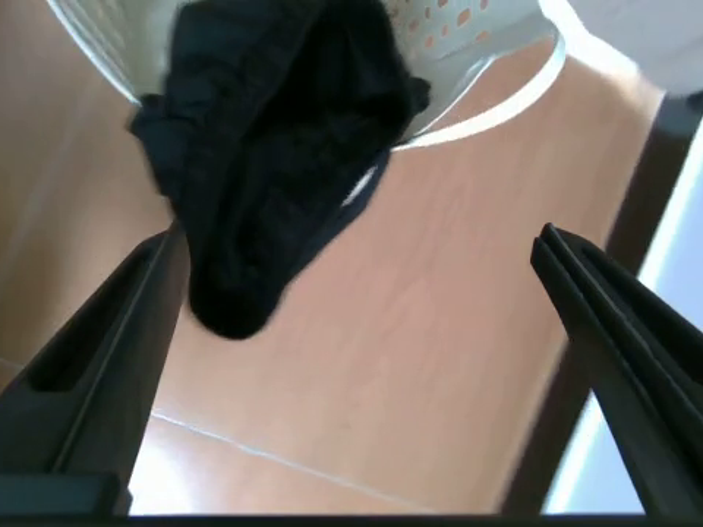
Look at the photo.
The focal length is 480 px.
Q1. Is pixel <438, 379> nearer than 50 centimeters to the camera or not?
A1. no

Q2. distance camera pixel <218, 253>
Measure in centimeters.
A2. Roughly 30.6 centimeters from the viewpoint.

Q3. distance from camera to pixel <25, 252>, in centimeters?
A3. 56.6 centimeters or so.

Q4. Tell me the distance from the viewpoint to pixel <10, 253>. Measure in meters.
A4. 0.561 meters.

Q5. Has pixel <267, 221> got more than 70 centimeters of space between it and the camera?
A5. no

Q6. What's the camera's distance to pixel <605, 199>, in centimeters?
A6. The depth is 82.1 centimeters.

